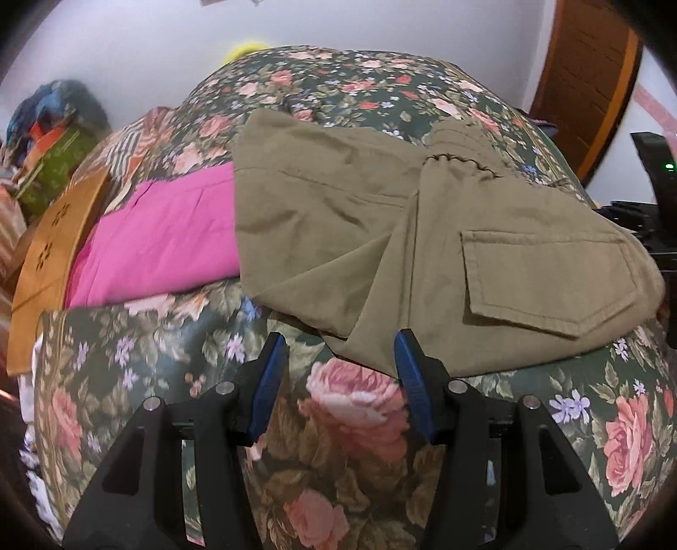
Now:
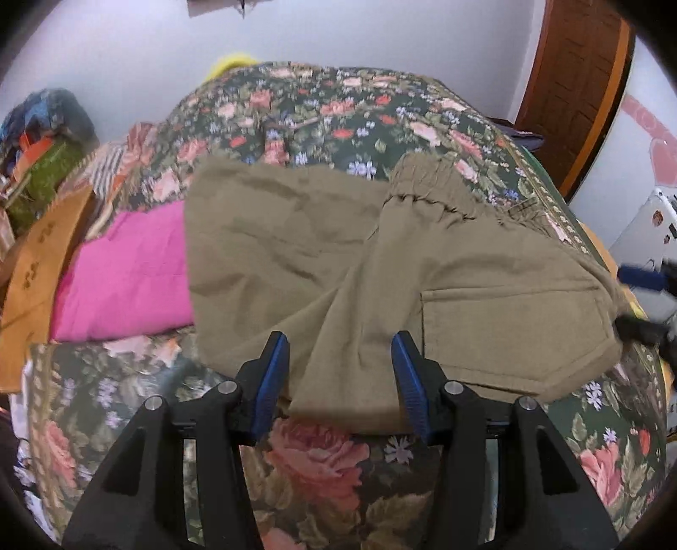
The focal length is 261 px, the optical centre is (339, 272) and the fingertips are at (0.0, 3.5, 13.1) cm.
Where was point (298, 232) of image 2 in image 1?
[347, 182]
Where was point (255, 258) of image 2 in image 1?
[308, 200]
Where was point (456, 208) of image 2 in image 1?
[487, 167]
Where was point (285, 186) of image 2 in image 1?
[335, 140]
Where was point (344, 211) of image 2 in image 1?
[388, 166]
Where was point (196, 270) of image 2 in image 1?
[246, 210]
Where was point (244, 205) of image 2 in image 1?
[296, 153]
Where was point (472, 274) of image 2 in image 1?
[508, 222]
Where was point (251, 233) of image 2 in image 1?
[304, 178]
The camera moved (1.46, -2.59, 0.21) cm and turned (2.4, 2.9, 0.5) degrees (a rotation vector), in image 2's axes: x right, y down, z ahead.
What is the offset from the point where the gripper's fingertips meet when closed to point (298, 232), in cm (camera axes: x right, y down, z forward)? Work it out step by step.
Match in image 1: (347, 182)
Lens distortion: too large to triangulate
Depth by eye: about 15.9 cm
Right of the camera = (x - centre x) * depth / focal length = (298 - 339) * 15.9 / 261 = -2.5 cm
Down from the camera = (y - centre y) * depth / focal length = (232 - 272) * 15.9 / 261 = -2.4 cm
From the fingertips = (right, down, depth) - fingertips = (-2.5, -2.4, 15.9) - (0.0, 3.5, 13.1) = (-2.5, -5.9, 2.8) cm
Between the fingers? no
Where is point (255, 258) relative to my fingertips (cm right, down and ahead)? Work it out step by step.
Match in image 1: (308, 200)
Lens distortion: small
Corrected for the turn = (308, 200) rotated by (-2.4, -2.9, -0.5) degrees = (294, 211)
Parallax in y = 211 - 258 = -47 px
Pixels from centre = 211 - 272 = -61 px
Depth = (focal length * move down - pixels from centre * move ahead) / parallax = (261 * (-2.59) - (-61) * 0.21) / (-47) = (-675.99 - (-12.81)) / (-47) = -663.18 / (-47) = 14.1 cm
Right of the camera: about -4.7 cm
Down from the camera: about -0.8 cm
From the fingertips = (right, down, depth) - fingertips = (-4.7, -0.8, 14.1) - (0.0, 3.5, 13.1) = (-4.7, -4.3, 1.0) cm
Between the fingers? no
